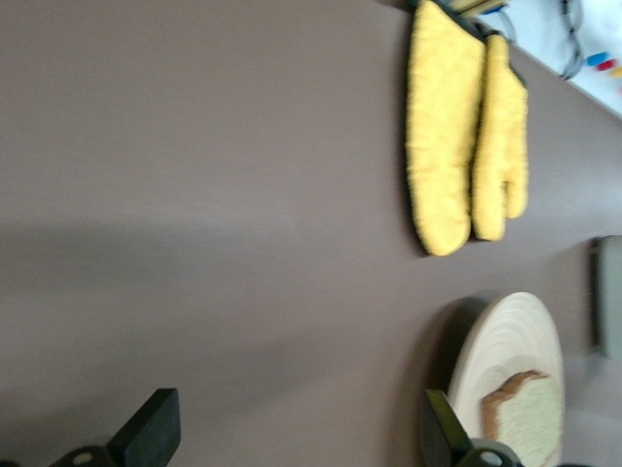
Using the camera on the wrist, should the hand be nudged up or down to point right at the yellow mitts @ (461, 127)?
up

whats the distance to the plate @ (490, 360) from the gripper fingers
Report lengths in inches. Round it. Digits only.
12

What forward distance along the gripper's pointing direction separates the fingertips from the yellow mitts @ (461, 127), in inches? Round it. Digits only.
10

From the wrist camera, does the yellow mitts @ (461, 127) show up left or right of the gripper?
right

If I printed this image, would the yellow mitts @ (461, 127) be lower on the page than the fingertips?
no

